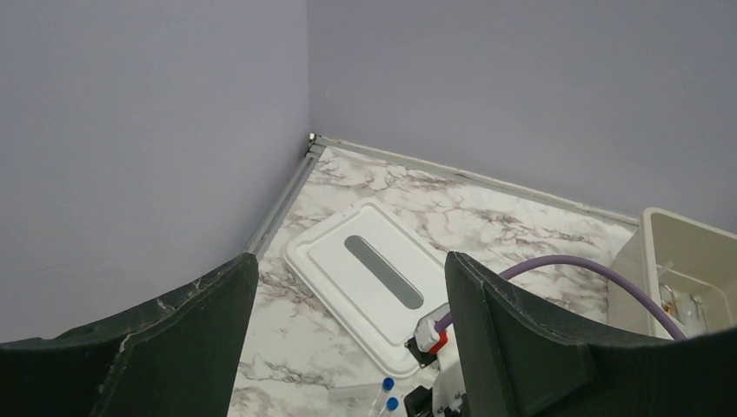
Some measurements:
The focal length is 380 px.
the small blue cap at 388,384 L-R distance from jaws ... right by 2.6 centimetres
the small blue cap at 388,384 depth along approach from the fingertips ... 4.6 centimetres
